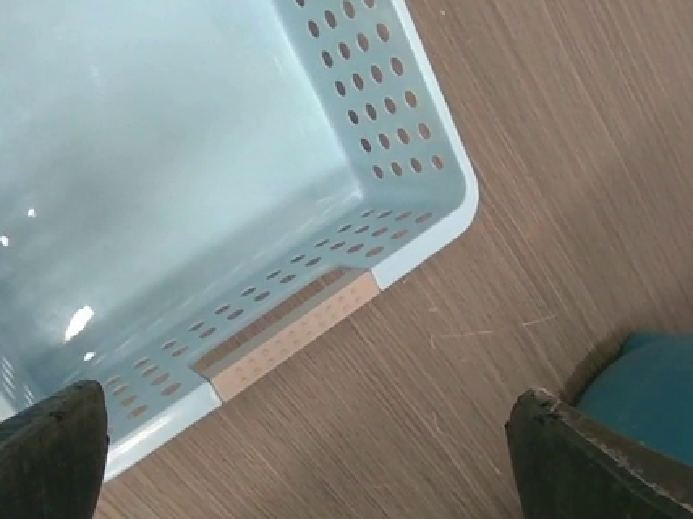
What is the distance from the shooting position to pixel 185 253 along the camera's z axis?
1.094ft

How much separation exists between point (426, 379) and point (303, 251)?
0.382 ft

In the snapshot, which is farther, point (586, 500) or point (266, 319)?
point (266, 319)

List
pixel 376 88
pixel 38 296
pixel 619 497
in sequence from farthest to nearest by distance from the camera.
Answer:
1. pixel 376 88
2. pixel 38 296
3. pixel 619 497

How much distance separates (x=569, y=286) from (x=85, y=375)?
30.0 centimetres

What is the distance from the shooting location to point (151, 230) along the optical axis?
1.067ft

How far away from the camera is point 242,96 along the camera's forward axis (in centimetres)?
34.4

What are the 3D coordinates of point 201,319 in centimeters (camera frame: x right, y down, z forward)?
(-6.7, 2.8, 32.0)

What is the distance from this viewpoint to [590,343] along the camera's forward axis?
46.5cm

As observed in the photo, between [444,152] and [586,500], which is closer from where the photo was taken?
[586,500]

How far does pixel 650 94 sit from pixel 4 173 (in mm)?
399

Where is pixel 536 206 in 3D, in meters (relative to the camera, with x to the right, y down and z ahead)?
(0.116, -0.032, 0.438)

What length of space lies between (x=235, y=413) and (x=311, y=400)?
4.3 centimetres

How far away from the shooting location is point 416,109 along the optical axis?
308 mm

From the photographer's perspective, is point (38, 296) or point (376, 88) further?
point (376, 88)

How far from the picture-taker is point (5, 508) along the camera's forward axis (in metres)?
0.096

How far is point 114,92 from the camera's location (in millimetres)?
315

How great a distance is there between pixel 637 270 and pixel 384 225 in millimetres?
239

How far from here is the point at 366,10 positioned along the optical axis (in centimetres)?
30.1

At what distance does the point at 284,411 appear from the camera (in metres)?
0.361

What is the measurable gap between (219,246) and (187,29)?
10.1cm

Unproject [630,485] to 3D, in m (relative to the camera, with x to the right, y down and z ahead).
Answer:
(0.038, 0.030, 0.092)

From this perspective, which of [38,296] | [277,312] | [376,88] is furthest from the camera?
[277,312]
